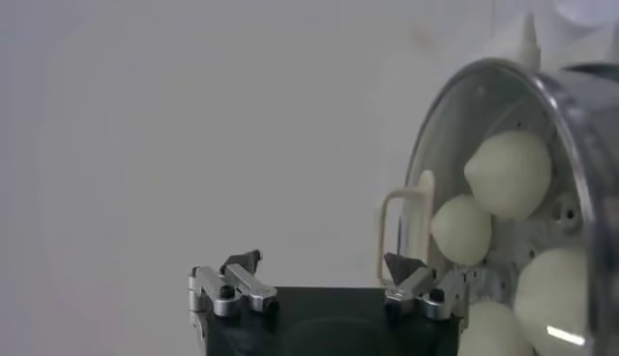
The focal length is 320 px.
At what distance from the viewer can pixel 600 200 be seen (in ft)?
0.52

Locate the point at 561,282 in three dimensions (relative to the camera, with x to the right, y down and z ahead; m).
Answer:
(0.157, 0.065, 0.198)

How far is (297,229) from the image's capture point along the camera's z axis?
23.83 inches

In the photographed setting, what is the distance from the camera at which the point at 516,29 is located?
0.25 meters

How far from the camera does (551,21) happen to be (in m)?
0.48

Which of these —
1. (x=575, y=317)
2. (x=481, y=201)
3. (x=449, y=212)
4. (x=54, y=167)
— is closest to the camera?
(x=575, y=317)

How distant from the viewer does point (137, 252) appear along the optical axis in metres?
0.60

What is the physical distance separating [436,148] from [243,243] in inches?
15.73

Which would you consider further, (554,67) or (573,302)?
(554,67)

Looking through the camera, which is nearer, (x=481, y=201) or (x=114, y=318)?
(x=481, y=201)

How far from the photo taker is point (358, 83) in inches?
23.91

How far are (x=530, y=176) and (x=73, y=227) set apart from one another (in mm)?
724

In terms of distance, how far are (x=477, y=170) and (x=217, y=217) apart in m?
0.46

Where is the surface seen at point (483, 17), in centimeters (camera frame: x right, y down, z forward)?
(33.6, -31.5, 61.5)

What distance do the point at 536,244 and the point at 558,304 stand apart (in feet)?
0.32

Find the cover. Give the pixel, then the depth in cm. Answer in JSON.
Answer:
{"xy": [570, 145], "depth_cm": 17.1}

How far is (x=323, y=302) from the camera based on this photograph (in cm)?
16.0

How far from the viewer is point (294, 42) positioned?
1.999 feet
